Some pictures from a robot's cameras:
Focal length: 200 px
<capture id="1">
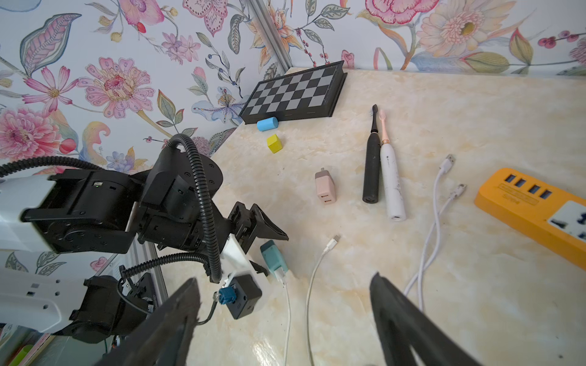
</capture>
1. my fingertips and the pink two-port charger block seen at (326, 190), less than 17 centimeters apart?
no
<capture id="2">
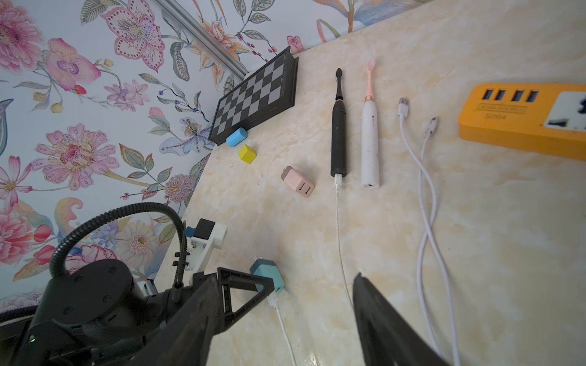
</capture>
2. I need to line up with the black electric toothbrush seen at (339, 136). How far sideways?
right 8 centimeters
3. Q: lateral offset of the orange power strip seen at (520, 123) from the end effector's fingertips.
right 22 centimeters
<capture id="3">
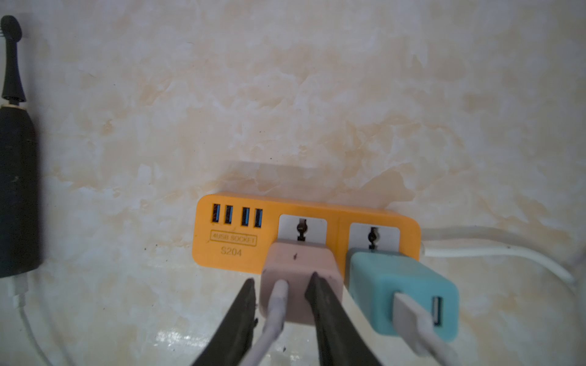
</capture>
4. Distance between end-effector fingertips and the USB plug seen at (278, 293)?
1 centimeter
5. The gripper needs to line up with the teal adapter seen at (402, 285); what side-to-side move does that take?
right 6 centimeters
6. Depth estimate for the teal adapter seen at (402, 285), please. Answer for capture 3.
10 centimeters
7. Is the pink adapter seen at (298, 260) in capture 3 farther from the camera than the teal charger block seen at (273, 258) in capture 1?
no
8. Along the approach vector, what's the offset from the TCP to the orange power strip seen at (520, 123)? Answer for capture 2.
13 centimeters
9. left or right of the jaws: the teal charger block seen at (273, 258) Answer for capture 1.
left
